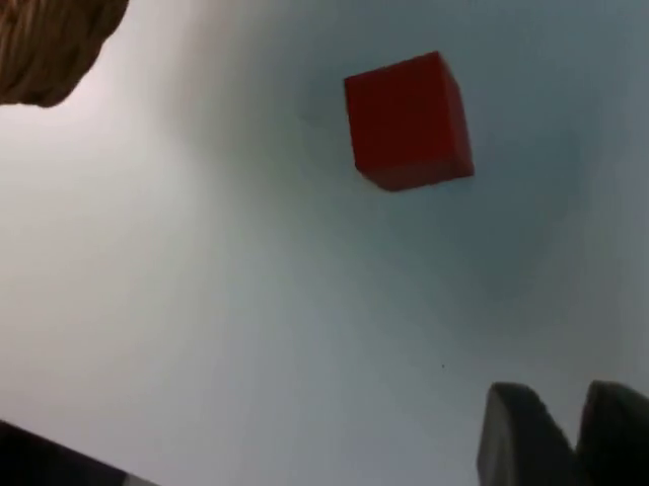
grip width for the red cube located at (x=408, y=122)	6.0 cm
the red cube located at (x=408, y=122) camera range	29.2 cm
